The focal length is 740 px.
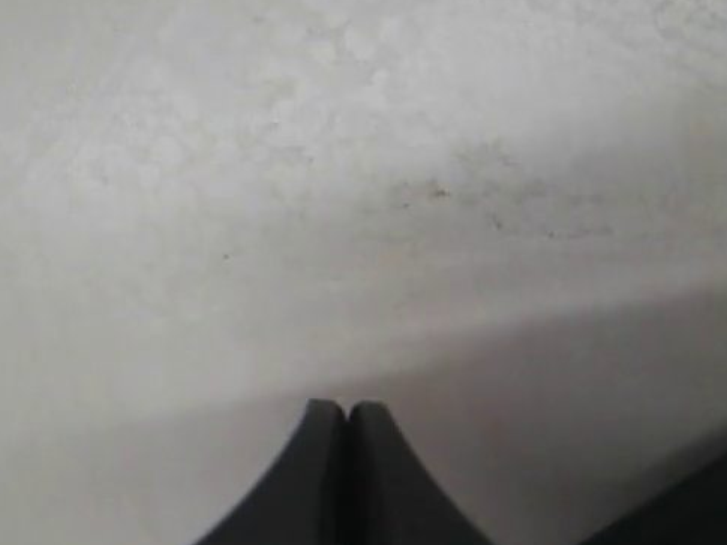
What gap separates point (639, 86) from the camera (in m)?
0.169

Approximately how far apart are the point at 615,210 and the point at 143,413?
136 mm

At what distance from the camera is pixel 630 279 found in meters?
0.174

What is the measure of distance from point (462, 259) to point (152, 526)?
4.64 inches

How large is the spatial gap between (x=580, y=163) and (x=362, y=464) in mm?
106

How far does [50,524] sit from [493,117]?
174 mm

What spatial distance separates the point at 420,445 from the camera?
0.191m

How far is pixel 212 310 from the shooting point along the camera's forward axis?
0.655 ft

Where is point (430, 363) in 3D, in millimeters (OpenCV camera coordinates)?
(17, 23, 188)

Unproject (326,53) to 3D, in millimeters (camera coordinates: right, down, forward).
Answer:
(-9, -55, 184)

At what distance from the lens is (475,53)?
178 mm

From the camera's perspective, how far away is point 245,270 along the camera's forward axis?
0.196m

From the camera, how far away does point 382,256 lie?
19.0cm

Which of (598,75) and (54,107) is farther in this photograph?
(54,107)

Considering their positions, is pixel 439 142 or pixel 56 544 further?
pixel 56 544

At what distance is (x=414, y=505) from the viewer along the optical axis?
0.085 metres

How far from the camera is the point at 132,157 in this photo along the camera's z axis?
196mm

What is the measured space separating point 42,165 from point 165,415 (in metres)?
0.077

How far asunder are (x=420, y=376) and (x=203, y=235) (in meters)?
0.069

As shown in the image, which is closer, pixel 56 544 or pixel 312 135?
pixel 312 135

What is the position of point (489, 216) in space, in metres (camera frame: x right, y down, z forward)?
(0.031, -0.014, 0.182)
